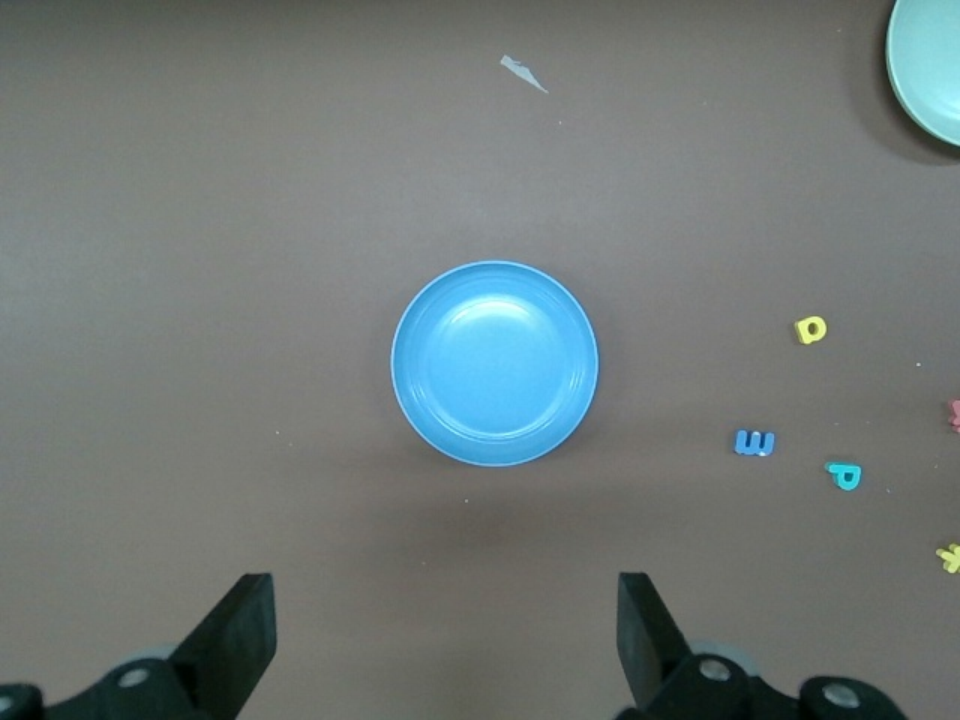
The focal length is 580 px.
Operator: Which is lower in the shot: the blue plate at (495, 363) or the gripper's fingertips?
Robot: the gripper's fingertips
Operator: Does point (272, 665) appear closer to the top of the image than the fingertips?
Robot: no
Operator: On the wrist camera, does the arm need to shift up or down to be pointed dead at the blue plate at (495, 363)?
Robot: up
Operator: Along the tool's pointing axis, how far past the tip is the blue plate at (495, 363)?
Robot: 0.414 m
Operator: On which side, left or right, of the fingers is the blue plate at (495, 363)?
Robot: right
